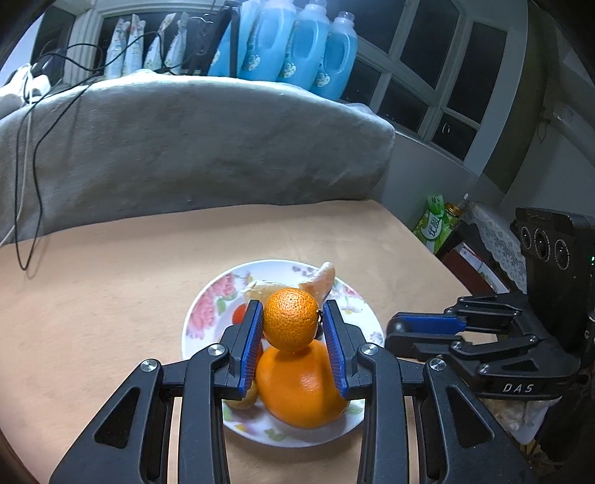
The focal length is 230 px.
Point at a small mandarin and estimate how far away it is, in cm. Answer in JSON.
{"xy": [290, 319], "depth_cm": 11.0}
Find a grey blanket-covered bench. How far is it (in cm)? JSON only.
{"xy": [186, 149], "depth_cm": 24.6}
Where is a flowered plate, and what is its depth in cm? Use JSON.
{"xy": [208, 309], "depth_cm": 18.6}
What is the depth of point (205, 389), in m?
0.06
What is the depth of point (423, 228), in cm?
68.5
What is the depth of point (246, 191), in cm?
33.8
